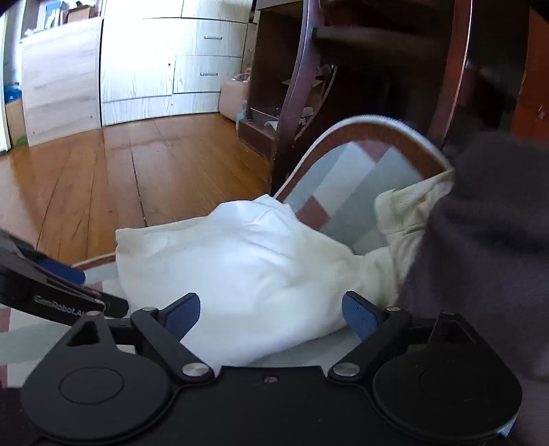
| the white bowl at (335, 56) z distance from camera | not in this picture |
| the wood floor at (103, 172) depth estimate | 21.4 inches |
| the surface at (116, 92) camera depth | 35.8 inches |
